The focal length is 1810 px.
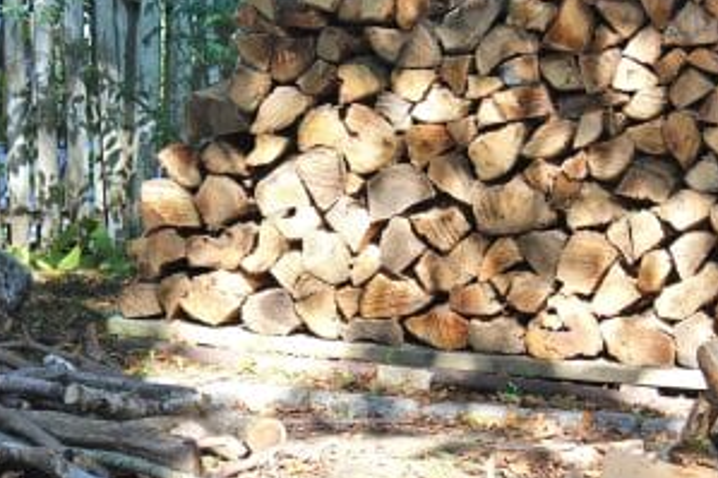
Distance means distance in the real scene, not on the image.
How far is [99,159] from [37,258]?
685mm

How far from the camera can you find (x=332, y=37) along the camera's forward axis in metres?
8.60

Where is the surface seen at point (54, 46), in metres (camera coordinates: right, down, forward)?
(-1.77, -1.12, 10.49)

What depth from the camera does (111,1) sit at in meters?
10.4

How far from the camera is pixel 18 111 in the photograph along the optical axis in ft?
34.4

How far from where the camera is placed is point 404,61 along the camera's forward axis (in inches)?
333

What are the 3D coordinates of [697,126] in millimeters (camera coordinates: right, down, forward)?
(1458, -485, 8027)

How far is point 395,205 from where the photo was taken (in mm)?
8497

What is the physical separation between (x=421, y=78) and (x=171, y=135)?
2330 mm

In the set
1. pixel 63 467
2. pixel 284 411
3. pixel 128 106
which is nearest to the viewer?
pixel 63 467

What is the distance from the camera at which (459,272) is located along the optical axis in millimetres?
8456

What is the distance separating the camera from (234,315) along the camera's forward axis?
8871 mm

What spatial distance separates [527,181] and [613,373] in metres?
0.95

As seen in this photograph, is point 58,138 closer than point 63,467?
No

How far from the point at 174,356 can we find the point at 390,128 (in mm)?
1538

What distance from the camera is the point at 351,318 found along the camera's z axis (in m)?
8.66

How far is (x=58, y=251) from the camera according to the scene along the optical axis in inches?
416

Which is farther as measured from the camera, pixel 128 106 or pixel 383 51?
pixel 128 106

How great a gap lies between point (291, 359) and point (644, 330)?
169 centimetres

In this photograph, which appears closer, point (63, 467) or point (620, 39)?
point (63, 467)

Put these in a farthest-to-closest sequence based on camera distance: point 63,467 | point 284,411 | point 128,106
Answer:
point 128,106 > point 284,411 > point 63,467

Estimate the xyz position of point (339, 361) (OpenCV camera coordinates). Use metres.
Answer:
(-0.09, 0.58, 8.60)

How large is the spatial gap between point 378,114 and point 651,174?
51.3 inches
